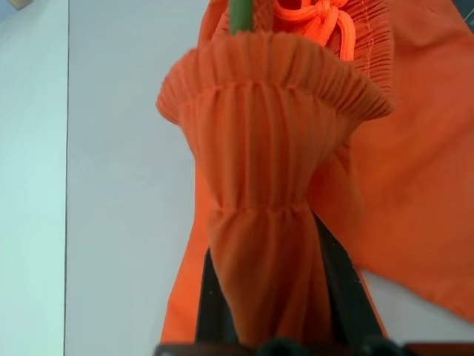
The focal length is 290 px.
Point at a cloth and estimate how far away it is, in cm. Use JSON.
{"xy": [389, 185], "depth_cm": 16.6}
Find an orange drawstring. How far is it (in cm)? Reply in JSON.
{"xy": [323, 15], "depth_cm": 11.4}
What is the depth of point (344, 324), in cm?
5.9
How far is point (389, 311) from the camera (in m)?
0.171
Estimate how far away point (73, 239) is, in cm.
28.8
